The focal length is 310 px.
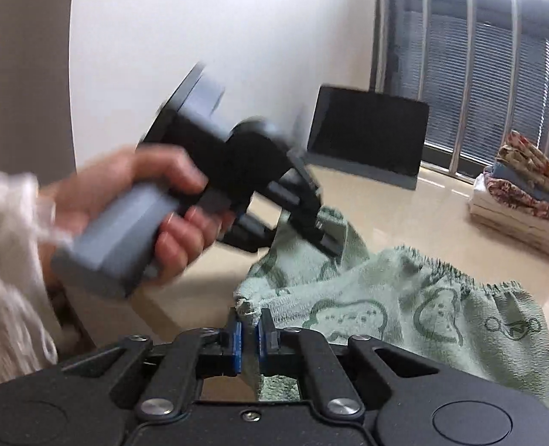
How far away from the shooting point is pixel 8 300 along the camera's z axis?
0.130m

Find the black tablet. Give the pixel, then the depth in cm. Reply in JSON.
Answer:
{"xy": [370, 134], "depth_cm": 75.1}

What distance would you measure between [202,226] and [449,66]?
89.6 centimetres

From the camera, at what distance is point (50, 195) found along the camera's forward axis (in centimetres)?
16.1

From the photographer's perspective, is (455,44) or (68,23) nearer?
(68,23)

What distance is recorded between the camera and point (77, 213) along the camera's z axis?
16.4 cm

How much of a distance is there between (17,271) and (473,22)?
3.289 ft

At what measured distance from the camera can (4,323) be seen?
12.8cm

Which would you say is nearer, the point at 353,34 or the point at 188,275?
the point at 188,275

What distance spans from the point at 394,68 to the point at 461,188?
0.441 metres

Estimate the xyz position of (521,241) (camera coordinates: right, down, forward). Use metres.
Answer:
(0.453, 0.028, 0.451)

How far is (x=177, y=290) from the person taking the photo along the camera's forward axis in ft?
0.936

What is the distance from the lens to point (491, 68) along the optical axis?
0.645m

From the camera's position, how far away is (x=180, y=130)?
8.46 inches

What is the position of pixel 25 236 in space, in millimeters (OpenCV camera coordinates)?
(-139, 6, 139)

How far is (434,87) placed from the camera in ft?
2.605

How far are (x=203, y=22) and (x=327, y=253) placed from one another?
502 millimetres

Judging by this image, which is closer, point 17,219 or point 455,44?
point 17,219
